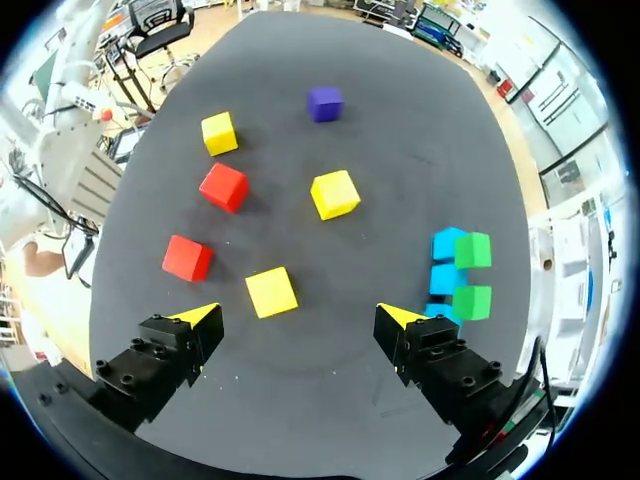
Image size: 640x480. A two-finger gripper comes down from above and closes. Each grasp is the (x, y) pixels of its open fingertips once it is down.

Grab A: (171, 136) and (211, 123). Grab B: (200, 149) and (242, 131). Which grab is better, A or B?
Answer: B

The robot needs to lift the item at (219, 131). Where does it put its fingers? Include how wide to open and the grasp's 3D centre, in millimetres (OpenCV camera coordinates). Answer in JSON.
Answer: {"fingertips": [[199, 146], [245, 131]], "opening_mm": 52, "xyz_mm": [-90, -100, 196]}

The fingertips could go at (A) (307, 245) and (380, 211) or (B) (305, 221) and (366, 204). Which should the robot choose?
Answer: B

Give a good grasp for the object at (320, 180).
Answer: [[294, 218], [367, 188]]

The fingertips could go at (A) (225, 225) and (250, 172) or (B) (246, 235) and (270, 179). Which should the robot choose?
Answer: A

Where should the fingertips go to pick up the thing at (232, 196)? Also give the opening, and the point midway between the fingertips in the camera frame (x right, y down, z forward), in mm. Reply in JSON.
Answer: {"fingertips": [[188, 197], [263, 210]], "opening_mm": 76, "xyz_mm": [-75, -27, 179]}

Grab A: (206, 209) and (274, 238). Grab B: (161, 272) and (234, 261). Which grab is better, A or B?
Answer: B

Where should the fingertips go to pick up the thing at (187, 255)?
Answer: [[186, 298], [204, 224]]

